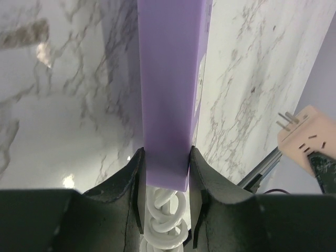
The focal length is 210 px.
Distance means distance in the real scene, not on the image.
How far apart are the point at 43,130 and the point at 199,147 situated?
176 millimetres

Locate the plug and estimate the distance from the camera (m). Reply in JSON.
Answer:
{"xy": [309, 133], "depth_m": 0.215}

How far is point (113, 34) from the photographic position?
0.387ft

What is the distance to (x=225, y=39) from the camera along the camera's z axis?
200mm

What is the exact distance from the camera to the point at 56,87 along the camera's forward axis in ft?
0.35

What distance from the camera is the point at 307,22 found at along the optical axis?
0.36 m

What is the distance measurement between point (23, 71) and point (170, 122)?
7.6cm

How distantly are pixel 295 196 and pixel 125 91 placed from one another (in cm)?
12.3

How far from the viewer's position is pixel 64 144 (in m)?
0.12

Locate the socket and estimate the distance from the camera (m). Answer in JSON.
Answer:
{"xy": [168, 78], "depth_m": 0.107}

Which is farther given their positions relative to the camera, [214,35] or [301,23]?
[301,23]

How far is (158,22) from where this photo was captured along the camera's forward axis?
9.3cm

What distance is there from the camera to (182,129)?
4.81 inches

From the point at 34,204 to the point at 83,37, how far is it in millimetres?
98

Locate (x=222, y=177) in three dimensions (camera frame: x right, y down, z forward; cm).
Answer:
(2.3, 2.3, 9.2)

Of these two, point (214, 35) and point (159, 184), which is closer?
point (159, 184)

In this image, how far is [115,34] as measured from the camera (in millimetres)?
119

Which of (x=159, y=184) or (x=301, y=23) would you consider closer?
(x=159, y=184)

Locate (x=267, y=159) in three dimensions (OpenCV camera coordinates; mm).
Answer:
(286, 97, 606)
